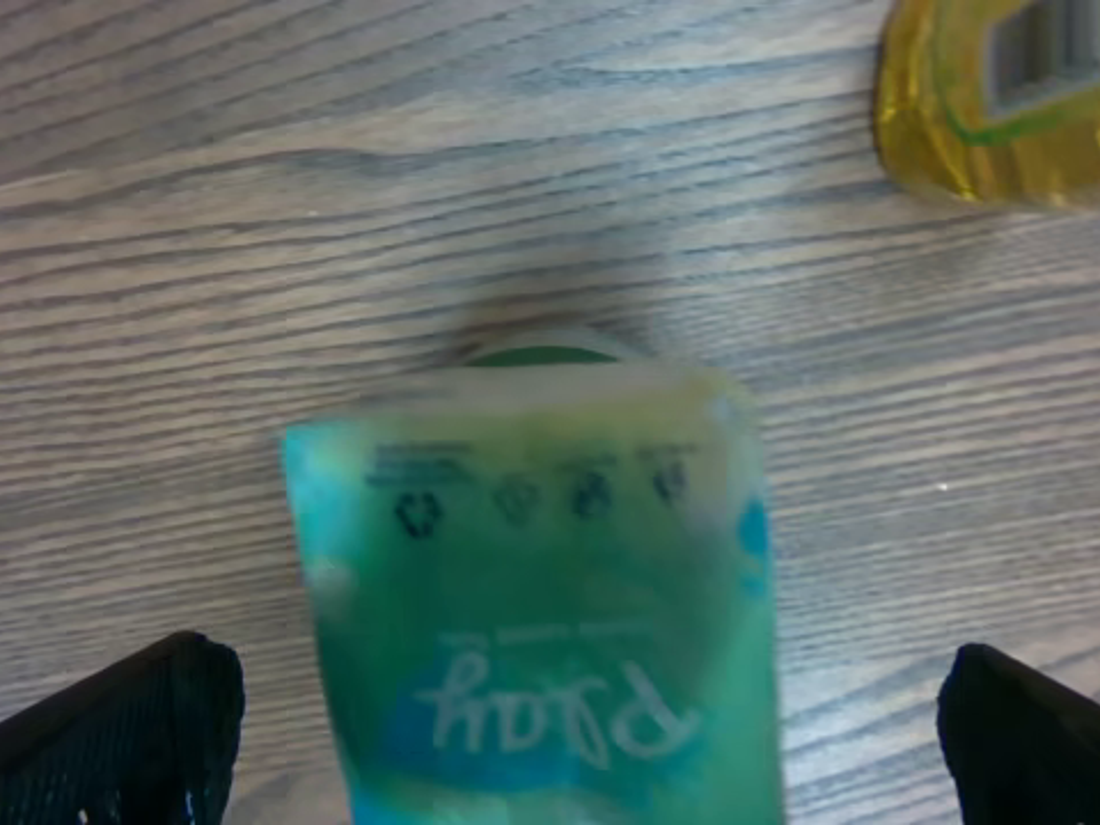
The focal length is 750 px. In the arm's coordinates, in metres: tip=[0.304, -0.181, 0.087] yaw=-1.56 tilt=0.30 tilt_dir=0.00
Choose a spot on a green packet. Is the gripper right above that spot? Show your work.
Green packet: at (530, 512)
Where the gripper would land: (575, 489)
Gap right in the picture ≈ -0.006 m
Gap up in the picture ≈ 0.021 m (measured in the arm's xy plane; from this camera angle, the point appears below the landing spot)
Picture right, in the arm's axes = (cos(yaw), sin(yaw)) = (cos(-1.56), sin(-1.56)) = (0.011, -1.000)
Picture up, in the arm's axes = (-sin(yaw), cos(yaw)) = (1.000, 0.011)
Move = gap right × picture right + gap up × picture up = -0.006 × (0.011, -1.000) + 0.021 × (1.000, 0.011) = (0.021, 0.006) m
Target = tip + move = (0.304, -0.181) + (0.021, 0.006) = (0.325, -0.175) m
Length of the move = √(0.021² + 0.006²) = 0.022 m
Lined up (within 0.02 m)? 0.022 ≥ 0.02, so no
